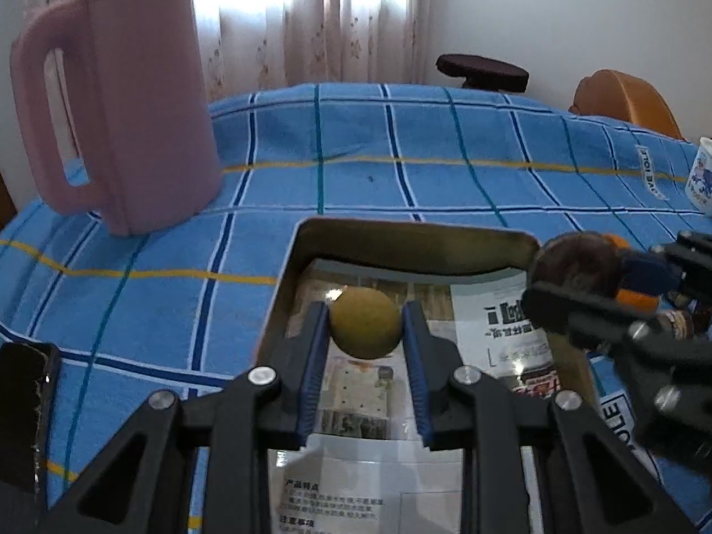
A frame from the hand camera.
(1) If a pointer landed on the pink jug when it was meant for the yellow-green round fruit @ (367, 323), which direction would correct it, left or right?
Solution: right
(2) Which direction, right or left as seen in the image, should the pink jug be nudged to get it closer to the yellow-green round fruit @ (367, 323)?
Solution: right
